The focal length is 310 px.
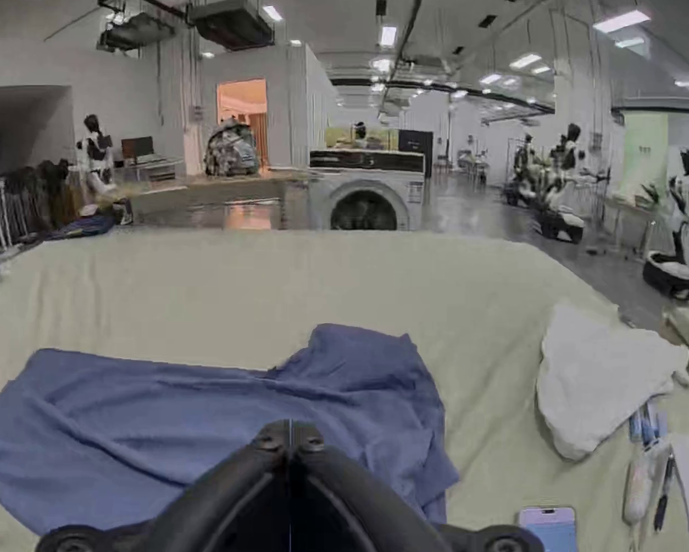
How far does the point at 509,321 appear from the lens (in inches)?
21.98

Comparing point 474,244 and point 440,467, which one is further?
point 474,244

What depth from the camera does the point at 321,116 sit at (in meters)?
6.917

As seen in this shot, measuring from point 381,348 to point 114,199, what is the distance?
1157 millimetres

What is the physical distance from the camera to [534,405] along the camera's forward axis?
35.9 centimetres

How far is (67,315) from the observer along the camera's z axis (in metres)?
0.464

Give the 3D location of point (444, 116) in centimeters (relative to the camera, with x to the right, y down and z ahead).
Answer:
(259.3, -389.5, 696.8)

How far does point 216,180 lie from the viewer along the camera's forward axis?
124.6 centimetres

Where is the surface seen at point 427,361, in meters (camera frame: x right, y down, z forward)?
(0.126, 0.125, 0.450)

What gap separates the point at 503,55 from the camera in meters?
6.017

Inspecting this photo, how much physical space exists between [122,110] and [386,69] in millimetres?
6053

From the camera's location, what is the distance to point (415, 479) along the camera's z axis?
25.4 centimetres

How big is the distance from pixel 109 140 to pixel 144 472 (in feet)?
14.183

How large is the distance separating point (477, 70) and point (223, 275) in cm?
849.0

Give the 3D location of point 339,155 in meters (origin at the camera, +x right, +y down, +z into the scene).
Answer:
(-0.009, -0.599, 1.488)

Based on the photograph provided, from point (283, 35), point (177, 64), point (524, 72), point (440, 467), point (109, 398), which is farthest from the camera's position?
point (524, 72)

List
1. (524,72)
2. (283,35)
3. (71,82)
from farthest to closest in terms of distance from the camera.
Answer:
(524,72), (283,35), (71,82)

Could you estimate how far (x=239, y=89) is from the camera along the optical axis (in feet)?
18.344

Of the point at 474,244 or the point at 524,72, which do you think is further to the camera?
the point at 524,72

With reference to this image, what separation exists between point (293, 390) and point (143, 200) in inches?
43.36

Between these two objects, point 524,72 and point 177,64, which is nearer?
point 177,64

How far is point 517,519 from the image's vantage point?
0.715 ft

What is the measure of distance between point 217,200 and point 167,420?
1101 millimetres
